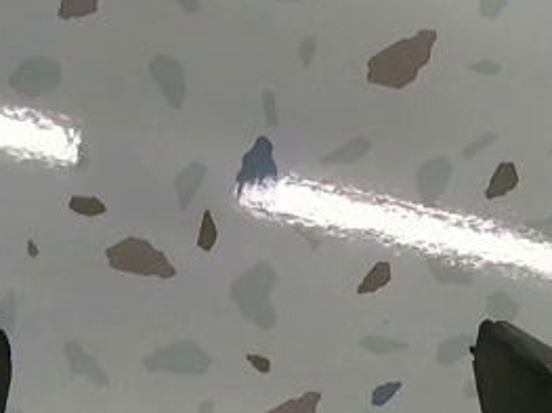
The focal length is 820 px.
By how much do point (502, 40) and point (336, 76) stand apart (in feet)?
0.160

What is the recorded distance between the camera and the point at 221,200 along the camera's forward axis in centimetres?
24.2

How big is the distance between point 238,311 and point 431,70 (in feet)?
0.306

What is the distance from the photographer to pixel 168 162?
238 millimetres

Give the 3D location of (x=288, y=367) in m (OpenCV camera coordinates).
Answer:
(0.004, 0.051, 0.261)

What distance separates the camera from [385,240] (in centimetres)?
25.0

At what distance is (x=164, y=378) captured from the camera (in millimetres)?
259

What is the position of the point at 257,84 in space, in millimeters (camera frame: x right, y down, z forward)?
(-5, -35, 233)

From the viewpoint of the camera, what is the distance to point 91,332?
0.829 ft

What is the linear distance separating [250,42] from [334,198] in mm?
52

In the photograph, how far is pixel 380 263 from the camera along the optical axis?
252 mm

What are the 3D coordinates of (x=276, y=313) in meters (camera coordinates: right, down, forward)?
(0.000, 0.033, 0.255)

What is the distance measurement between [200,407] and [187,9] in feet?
0.410

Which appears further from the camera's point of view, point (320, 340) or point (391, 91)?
point (320, 340)

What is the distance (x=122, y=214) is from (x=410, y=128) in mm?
88

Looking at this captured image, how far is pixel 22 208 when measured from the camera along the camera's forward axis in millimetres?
239

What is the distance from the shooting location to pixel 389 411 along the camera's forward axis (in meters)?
0.268

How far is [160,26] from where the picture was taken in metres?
0.226

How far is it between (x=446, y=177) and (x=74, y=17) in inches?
4.58
